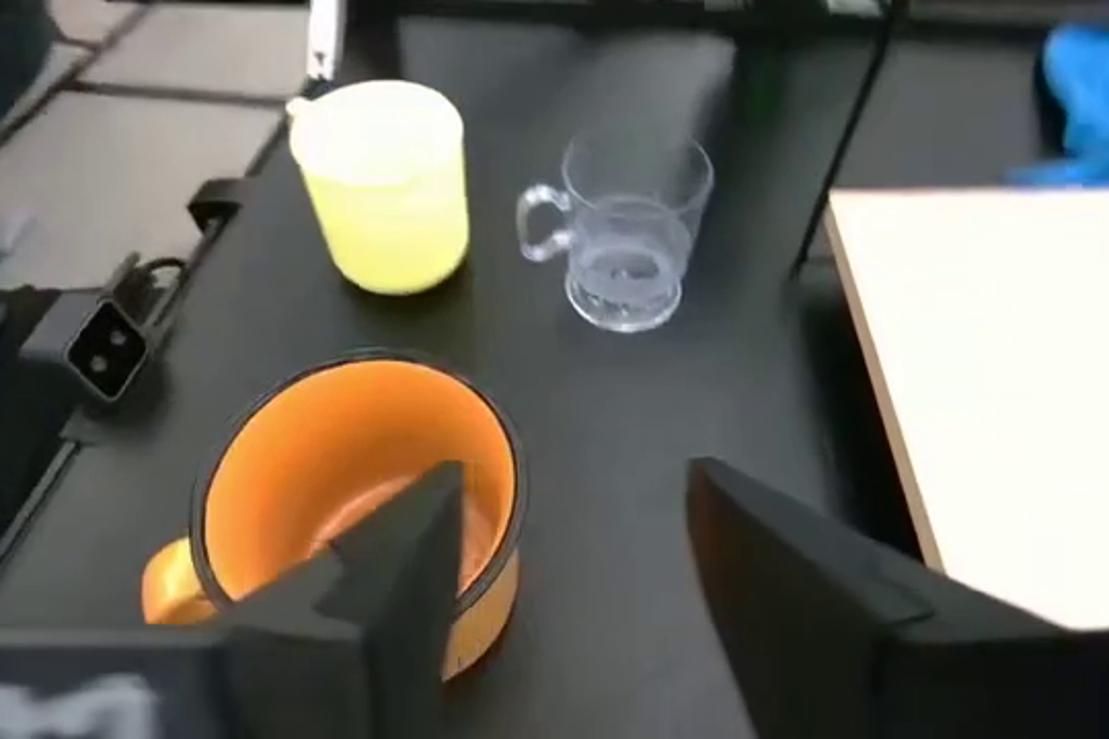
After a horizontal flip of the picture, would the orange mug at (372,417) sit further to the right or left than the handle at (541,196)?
right
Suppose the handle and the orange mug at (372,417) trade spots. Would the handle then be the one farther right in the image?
no
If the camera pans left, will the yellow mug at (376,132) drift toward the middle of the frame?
yes
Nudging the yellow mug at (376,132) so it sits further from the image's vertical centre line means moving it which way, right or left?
left
